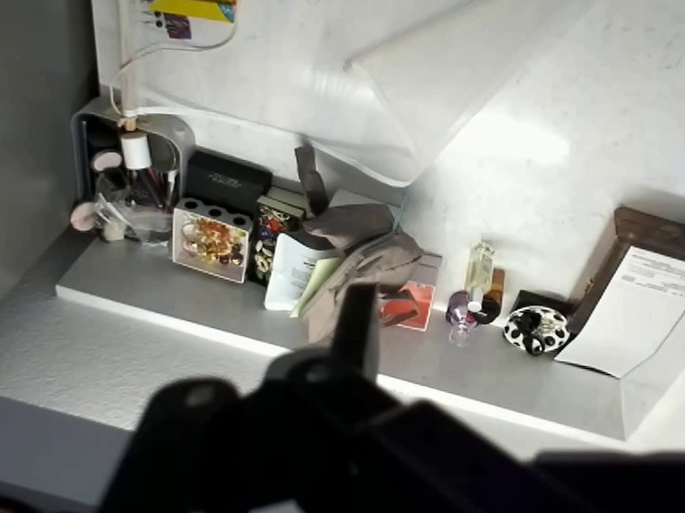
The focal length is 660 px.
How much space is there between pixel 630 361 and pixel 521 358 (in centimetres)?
16.4

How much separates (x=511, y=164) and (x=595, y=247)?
0.177 meters

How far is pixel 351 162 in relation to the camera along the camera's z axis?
880 mm

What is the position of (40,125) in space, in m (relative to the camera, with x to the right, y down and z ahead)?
(-0.371, -0.164, 0.872)

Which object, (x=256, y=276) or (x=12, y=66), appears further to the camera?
(x=256, y=276)

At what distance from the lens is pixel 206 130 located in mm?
915

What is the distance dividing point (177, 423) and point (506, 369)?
933 millimetres

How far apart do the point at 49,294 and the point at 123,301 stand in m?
0.097

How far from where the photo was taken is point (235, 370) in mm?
929

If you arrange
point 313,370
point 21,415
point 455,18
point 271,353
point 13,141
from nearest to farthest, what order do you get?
point 313,370
point 21,415
point 455,18
point 13,141
point 271,353

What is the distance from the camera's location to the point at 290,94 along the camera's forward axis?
84.4 centimetres

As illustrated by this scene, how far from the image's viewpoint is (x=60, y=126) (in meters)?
0.913

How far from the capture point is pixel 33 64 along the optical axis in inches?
31.83

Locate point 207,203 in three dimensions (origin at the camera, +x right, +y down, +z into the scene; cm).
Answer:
(-18.4, -7.4, 94.3)

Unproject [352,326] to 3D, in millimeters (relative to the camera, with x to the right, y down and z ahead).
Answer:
(2, 14, 135)

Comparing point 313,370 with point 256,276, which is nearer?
point 313,370

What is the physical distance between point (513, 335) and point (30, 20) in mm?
748

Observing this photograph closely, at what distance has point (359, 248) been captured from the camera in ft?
2.627

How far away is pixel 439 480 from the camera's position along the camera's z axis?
8.3 centimetres

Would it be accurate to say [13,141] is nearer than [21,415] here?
No

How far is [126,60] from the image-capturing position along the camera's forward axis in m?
0.846

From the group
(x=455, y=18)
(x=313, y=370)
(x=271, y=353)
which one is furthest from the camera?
(x=271, y=353)

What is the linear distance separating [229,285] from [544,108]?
0.526m
